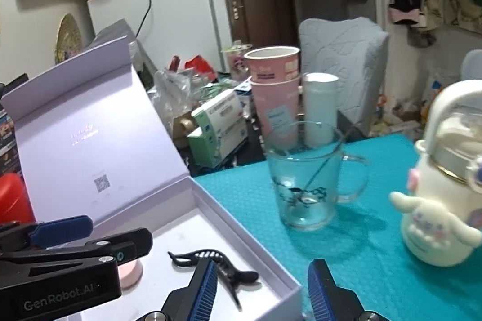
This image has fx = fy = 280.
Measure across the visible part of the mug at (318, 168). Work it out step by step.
Physical size ~ 12.2 cm
Opposite edges: (308, 121), (330, 220)
Apparent size = sqrt((330 - 308)**2 + (220 - 121)**2) = 101 px
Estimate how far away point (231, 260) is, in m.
0.310
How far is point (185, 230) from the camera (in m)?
0.357
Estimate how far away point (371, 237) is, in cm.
31.0
